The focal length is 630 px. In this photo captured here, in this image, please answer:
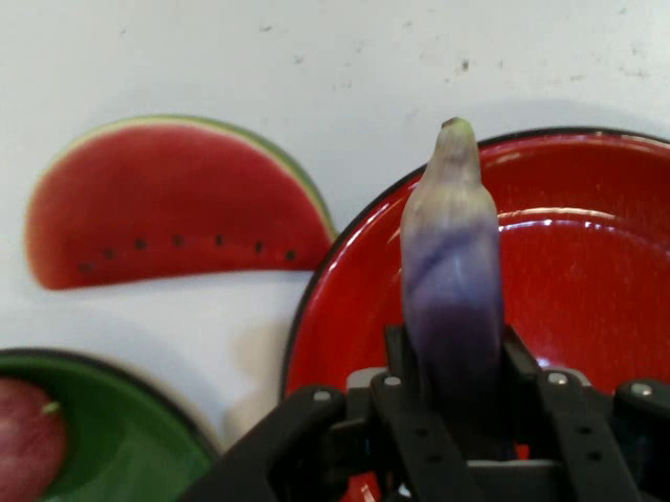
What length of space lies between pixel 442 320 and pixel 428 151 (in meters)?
0.176

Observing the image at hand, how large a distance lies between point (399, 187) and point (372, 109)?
61mm

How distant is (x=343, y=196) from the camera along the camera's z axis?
314mm

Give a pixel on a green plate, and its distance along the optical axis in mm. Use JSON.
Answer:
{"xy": [105, 460], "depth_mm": 296}

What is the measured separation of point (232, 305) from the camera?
311 mm

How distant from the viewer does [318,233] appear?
292 millimetres

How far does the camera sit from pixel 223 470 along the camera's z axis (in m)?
0.107

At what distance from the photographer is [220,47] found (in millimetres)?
332

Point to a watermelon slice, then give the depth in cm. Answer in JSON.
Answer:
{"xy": [172, 221], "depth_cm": 29.3}

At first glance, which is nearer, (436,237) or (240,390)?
(436,237)

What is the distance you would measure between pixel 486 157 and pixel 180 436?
179mm

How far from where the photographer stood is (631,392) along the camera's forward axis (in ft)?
0.445

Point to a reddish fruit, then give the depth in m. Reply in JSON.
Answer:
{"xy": [25, 438], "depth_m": 0.269}

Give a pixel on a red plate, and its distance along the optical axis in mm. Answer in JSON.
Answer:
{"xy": [586, 260], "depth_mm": 293}

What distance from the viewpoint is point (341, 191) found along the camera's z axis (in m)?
0.314

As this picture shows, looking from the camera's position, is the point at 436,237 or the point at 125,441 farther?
the point at 125,441

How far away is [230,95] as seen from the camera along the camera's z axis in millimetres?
328

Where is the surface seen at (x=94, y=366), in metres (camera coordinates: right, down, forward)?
(-0.108, 0.052, 0.287)

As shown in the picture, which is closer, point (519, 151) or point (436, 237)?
point (436, 237)

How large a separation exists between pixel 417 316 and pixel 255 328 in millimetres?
167

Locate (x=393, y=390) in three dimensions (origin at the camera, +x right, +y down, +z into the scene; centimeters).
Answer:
(1.2, 3.0, 13.3)

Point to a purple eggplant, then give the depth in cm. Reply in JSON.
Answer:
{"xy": [452, 282], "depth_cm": 14.8}
